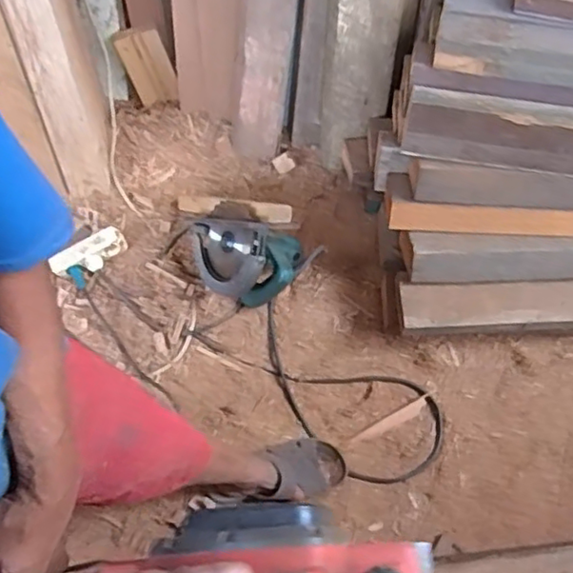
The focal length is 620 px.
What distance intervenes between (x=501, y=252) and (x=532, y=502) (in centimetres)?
51.4

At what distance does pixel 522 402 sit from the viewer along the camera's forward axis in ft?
4.238

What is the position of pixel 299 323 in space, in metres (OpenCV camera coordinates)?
(0.031, 0.080, 1.351)

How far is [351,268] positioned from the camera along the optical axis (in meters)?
1.392

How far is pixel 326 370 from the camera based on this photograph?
4.374 feet

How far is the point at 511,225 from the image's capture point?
1.193 metres

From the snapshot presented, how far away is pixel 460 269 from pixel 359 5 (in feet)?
1.822

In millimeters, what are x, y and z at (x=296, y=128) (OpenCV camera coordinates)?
(27, -373, 1469)

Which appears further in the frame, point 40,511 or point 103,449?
point 103,449

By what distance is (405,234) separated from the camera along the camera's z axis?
1.235m

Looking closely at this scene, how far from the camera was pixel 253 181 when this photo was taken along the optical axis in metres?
1.472

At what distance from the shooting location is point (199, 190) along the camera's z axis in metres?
1.485

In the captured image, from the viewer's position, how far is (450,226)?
1.197 metres

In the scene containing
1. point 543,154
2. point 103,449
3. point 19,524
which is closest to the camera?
point 19,524

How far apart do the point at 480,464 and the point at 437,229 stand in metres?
0.501

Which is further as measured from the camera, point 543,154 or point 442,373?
point 442,373

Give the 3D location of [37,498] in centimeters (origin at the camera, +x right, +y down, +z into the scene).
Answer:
(-20.6, 17.8, 54.1)

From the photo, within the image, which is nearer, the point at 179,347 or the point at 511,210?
the point at 511,210

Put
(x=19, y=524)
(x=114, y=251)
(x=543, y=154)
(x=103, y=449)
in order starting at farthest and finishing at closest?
(x=114, y=251), (x=543, y=154), (x=103, y=449), (x=19, y=524)

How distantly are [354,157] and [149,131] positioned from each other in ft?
1.686

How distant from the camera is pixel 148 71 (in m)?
1.524

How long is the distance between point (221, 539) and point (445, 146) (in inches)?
33.33

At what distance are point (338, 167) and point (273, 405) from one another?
577 mm
